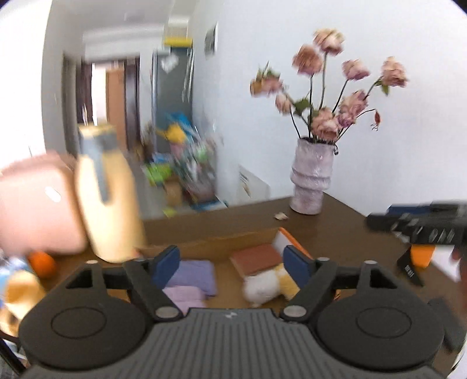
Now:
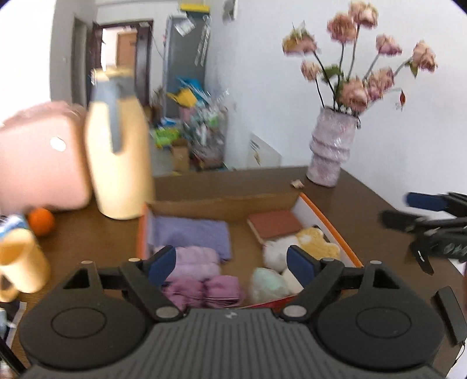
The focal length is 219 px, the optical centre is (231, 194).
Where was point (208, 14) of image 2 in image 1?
[191, 47]
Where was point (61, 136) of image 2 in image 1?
[56, 187]
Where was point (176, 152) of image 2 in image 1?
[169, 188]
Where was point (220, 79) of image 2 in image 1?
[207, 113]
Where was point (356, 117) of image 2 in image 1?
[332, 144]
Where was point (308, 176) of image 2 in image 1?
[292, 207]
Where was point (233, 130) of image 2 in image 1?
[222, 163]
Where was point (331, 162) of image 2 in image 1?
[312, 191]
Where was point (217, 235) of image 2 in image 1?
[202, 273]
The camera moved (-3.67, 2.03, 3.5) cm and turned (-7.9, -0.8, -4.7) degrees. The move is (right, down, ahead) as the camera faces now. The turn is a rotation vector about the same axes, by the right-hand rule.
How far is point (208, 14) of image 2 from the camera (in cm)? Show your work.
Match in image 1: (191, 47)
Lens distortion: too large to triangulate
Depth ≈ 218.7 cm
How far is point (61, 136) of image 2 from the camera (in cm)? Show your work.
Match in image 1: (56, 187)
Lens distortion: too large to triangulate
Depth ≈ 33.0 cm
